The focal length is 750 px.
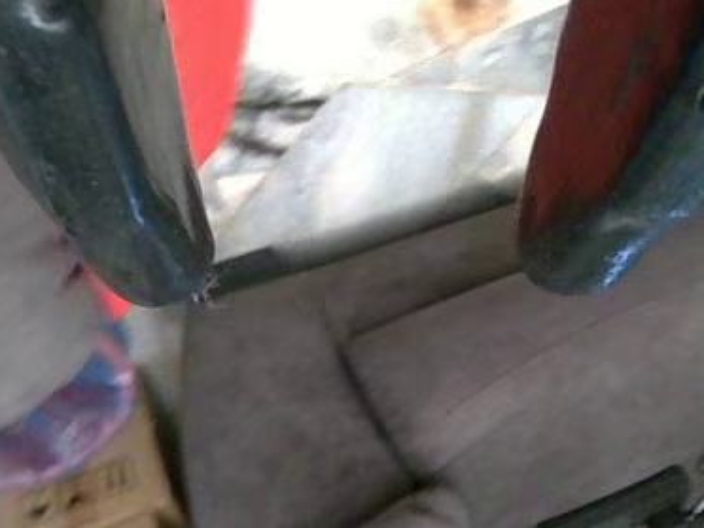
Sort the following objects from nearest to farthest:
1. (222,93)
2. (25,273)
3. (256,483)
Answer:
(25,273) < (222,93) < (256,483)

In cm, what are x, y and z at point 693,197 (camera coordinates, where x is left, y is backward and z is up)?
(-3.3, -7.4, 0.6)

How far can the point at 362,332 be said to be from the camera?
3.058 feet

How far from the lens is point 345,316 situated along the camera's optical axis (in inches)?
37.49

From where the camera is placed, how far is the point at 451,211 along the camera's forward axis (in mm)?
1180

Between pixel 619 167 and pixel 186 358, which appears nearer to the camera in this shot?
pixel 619 167

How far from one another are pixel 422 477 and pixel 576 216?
77.7 centimetres

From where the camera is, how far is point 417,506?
29.63 inches

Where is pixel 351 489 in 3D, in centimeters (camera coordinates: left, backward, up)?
(0.1, -79.5, -24.3)

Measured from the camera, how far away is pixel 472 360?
0.860 metres

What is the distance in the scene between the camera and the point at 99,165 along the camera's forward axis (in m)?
0.065

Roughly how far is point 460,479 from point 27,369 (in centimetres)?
63.3

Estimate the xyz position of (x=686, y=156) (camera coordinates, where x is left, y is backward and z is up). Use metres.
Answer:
(-0.030, -0.068, 0.010)

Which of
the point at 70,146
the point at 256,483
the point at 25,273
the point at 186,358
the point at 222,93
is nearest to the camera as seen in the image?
the point at 70,146

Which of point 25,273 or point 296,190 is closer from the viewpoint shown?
point 25,273

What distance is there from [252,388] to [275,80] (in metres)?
0.369

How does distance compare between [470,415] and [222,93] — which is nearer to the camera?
[222,93]

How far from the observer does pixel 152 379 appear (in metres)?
1.167

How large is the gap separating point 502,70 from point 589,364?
417 millimetres

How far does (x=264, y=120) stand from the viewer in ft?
3.066

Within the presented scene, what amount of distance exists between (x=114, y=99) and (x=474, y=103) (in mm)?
1027

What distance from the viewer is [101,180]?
0.219 feet

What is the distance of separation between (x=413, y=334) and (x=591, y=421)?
228 millimetres
